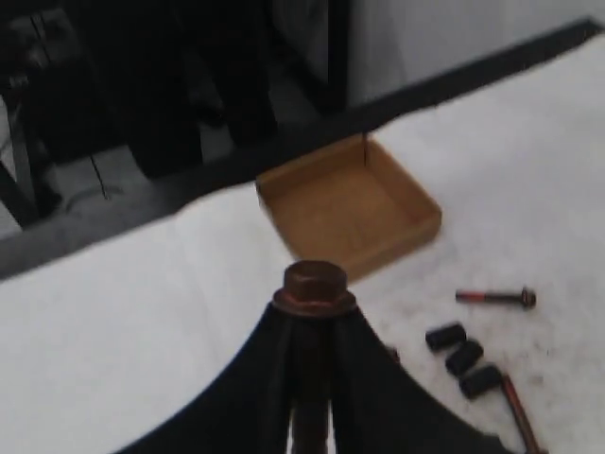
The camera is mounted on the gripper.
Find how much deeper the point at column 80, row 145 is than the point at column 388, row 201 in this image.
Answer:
115.9cm
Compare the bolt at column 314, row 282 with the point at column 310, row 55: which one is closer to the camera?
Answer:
The bolt at column 314, row 282
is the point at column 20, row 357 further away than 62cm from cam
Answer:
No
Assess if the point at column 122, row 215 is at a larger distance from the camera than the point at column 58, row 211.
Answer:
No
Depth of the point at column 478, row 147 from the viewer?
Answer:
62.6cm
